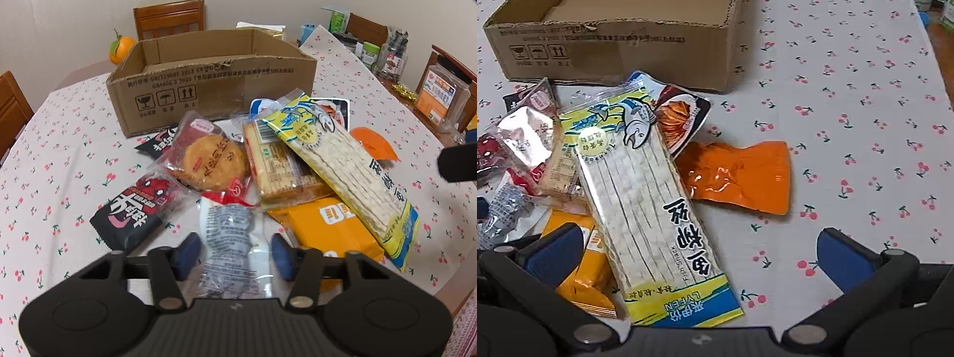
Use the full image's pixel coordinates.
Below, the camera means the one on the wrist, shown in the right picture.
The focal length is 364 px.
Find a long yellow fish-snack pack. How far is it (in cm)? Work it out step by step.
Position in the image: (655, 200)
Edge pixels: (604, 240), (689, 202)
Apparent size = √((689 − 604)² + (240 − 202)²) = 93 px
Actual size ≈ 6.2 cm
Depth = focal length × actual size ÷ apparent size = 364 × 6.2 ÷ 93 = 24.3 cm
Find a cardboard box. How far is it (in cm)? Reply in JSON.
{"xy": [626, 50], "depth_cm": 32.2}
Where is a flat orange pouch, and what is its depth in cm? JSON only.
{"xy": [739, 176], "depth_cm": 26.9}
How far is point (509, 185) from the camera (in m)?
0.27
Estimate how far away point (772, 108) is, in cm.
33.9
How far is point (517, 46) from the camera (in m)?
0.33
